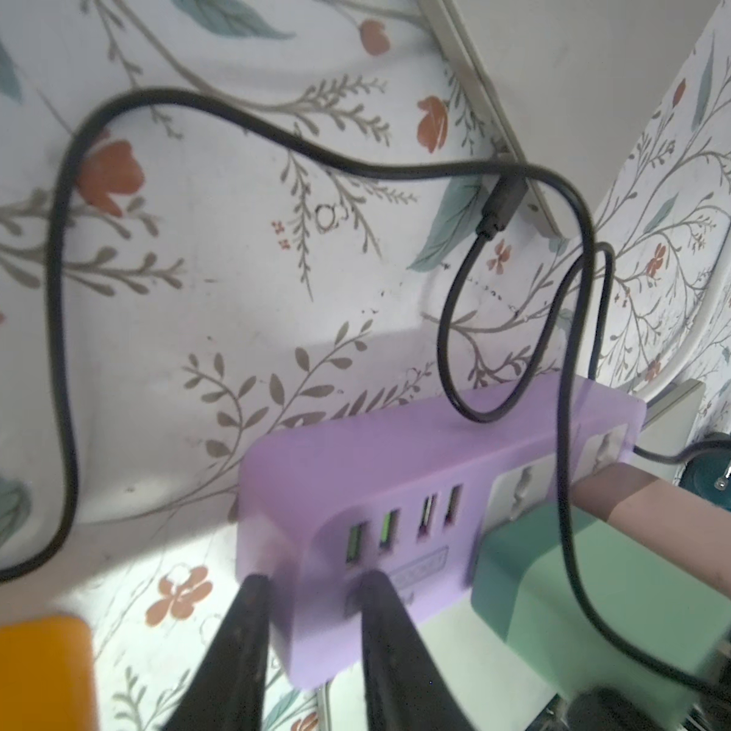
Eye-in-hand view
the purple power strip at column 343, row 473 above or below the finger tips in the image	Above.
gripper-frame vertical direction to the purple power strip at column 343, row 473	Up.
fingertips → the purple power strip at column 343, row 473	0.028 metres.
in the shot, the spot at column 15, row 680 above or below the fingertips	Below.
